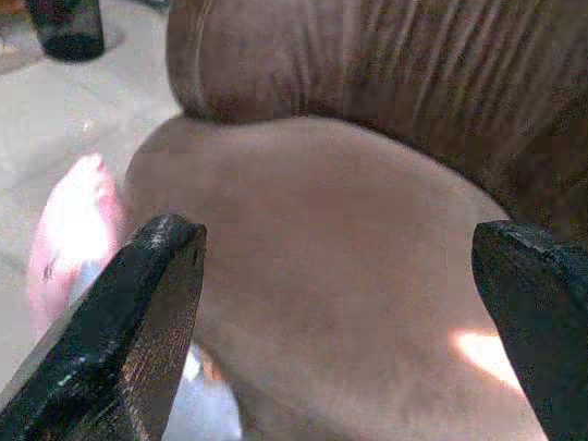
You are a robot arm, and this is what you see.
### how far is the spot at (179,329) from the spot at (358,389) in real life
42.6 cm

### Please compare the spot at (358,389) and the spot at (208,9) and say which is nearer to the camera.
the spot at (358,389)

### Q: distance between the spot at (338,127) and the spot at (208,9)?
29.6 cm

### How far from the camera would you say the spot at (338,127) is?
79.1 cm

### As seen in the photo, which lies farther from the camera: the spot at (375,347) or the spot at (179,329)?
the spot at (375,347)

